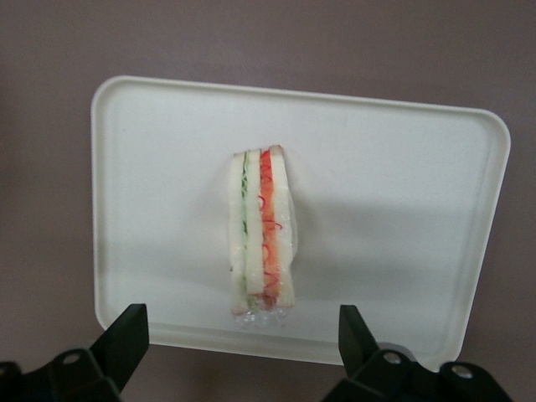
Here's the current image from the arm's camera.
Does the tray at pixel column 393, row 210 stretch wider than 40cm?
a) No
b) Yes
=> a
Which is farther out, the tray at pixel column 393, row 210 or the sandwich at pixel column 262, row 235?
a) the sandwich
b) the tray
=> b
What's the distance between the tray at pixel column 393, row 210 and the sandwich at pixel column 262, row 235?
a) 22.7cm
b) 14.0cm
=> b
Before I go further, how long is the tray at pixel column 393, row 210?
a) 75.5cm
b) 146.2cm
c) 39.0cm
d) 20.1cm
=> c
